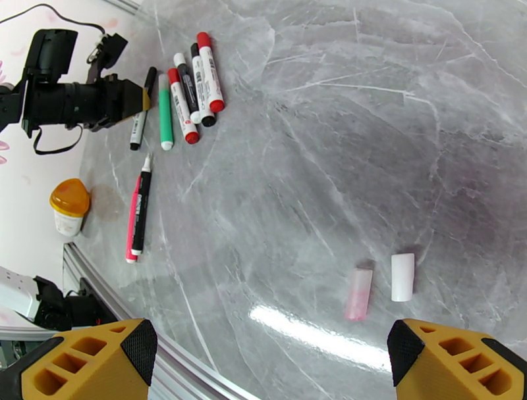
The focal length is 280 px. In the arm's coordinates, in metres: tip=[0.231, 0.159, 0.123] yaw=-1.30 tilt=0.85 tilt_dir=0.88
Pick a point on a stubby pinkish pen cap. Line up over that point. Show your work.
Stubby pinkish pen cap: at (361, 277)
Spot straight below the gripper: (359, 296)
Gap right in the image: about 0.002 m
Gap up in the image: about 0.013 m
Image right, in the arm's axes = (cos(yaw), sin(yaw)) = (cos(-1.30), sin(-1.30)) = (0.267, -0.964)
Image up, in the arm's axes = (-sin(yaw), cos(yaw)) = (0.964, 0.267)
Move = gap right * image right + gap up * image up = 0.002 * (0.267, -0.964) + 0.013 * (0.964, 0.267) = (0.013, 0.002) m
Target = tip + move = (0.231, 0.159) + (0.013, 0.002) = (0.244, 0.161) m
Length of the move = sqrt(0.013^2 + 0.002^2) = 0.013 m
Lined up before the move (within 0.02 m)? 0.013 < 0.02, so yes
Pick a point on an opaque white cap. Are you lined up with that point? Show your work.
Opaque white cap: at (403, 263)
Spot straight below the gripper: (359, 296)
Gap right in the image: about 0.032 m
Gap up in the image: about 0.021 m
Image right, in the arm's axes = (cos(yaw), sin(yaw)) = (cos(-1.30), sin(-1.30)) = (0.267, -0.964)
Image up, in the arm's axes = (-sin(yaw), cos(yaw)) = (0.964, 0.267)
Move = gap right * image right + gap up * image up = 0.032 * (0.267, -0.964) + 0.021 * (0.964, 0.267) = (0.029, -0.025) m
Target = tip + move = (0.231, 0.159) + (0.029, -0.025) = (0.260, 0.134) m
Length of the move = sqrt(0.029^2 + (-0.025)^2) = 0.038 m
Lined up (within 0.02 m)? 0.038 >= 0.02, so no
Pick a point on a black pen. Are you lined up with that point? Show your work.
Black pen: at (145, 178)
Spot straight below the gripper: (359, 296)
Gap right in the image: about -0.270 m
Gap up in the image: about 0.128 m
Image right, in the arm's axes = (cos(yaw), sin(yaw)) = (cos(-1.30), sin(-1.30)) = (0.267, -0.964)
Image up, in the arm's axes = (-sin(yaw), cos(yaw)) = (0.964, 0.267)
Move = gap right * image right + gap up * image up = -0.270 * (0.267, -0.964) + 0.128 * (0.964, 0.267) = (0.051, 0.294) m
Target = tip + move = (0.231, 0.159) + (0.051, 0.294) = (0.282, 0.453) m
Length of the move = sqrt(0.051^2 + 0.294^2) = 0.298 m
Lined up (within 0.02 m)? 0.298 >= 0.02, so no
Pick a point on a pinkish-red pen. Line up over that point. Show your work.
Pinkish-red pen: at (130, 258)
Spot straight below the gripper: (359, 296)
Gap right in the image: about -0.302 m
Gap up in the image: about 0.019 m
Image right, in the arm's axes = (cos(yaw), sin(yaw)) = (cos(-1.30), sin(-1.30)) = (0.267, -0.964)
Image up, in the arm's axes = (-sin(yaw), cos(yaw)) = (0.964, 0.267)
Move = gap right * image right + gap up * image up = -0.302 * (0.267, -0.964) + 0.019 * (0.964, 0.267) = (-0.062, 0.296) m
Target = tip + move = (0.231, 0.159) + (-0.062, 0.296) = (0.169, 0.455) m
Length of the move = sqrt((-0.062)^2 + 0.296^2) = 0.302 m
Lined up before the move (within 0.02 m)? 0.302 >= 0.02, so no
